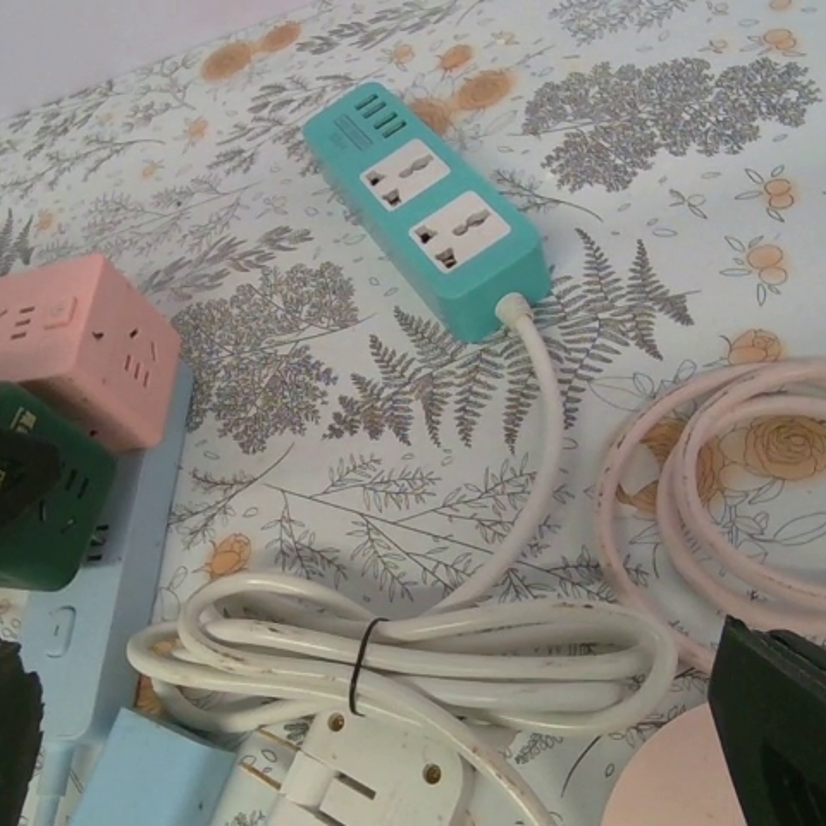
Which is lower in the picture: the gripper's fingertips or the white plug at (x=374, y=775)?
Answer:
the white plug at (x=374, y=775)
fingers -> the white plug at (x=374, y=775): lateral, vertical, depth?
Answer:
left 0.5 cm; down 12.7 cm; forward 8.8 cm
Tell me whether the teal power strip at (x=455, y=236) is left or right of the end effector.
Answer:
right
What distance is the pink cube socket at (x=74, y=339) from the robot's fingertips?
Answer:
21.9 cm
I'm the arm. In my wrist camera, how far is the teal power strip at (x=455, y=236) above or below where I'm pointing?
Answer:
up 0.8 cm
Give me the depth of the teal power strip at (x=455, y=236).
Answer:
30.9 cm
